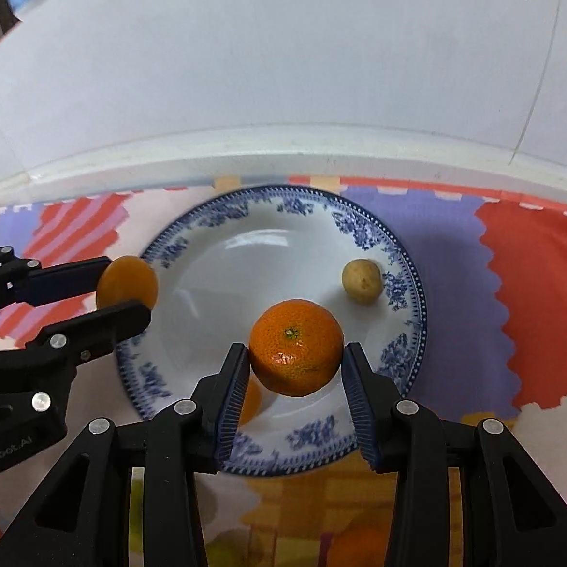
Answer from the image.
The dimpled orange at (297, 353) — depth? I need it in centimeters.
Maybe 11.1 centimeters.

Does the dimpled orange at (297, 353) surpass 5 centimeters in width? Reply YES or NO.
NO

